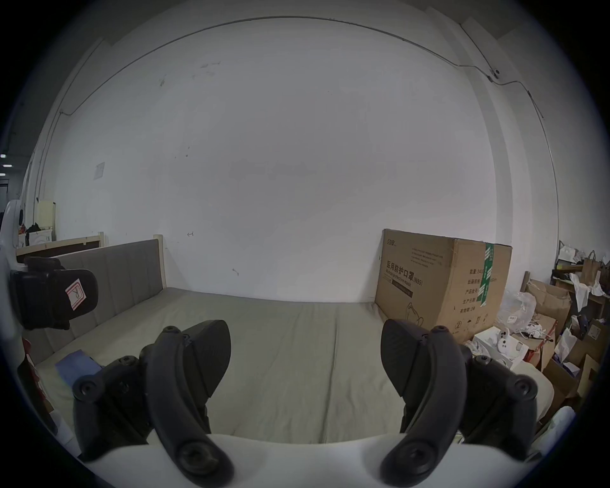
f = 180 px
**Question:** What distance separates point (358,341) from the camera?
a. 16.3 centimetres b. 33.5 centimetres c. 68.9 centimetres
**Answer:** c

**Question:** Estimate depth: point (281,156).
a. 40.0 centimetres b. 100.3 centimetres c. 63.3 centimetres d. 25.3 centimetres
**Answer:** b

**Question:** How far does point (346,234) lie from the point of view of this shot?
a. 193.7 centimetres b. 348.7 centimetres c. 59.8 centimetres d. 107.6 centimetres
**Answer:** d

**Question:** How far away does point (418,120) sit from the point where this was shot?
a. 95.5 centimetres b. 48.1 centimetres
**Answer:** a

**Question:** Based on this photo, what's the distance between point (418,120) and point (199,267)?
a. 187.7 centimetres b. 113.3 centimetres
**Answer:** a

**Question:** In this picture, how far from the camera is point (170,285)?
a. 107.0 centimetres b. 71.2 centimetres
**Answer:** a

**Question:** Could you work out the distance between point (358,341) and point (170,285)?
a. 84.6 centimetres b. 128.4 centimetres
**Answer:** b

